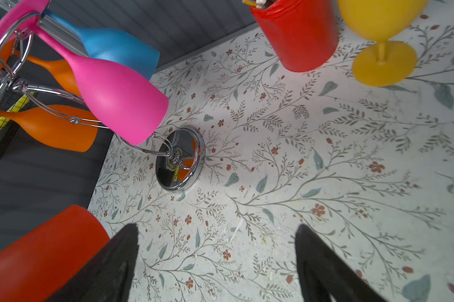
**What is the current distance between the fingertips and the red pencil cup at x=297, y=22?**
about 28.9 centimeters

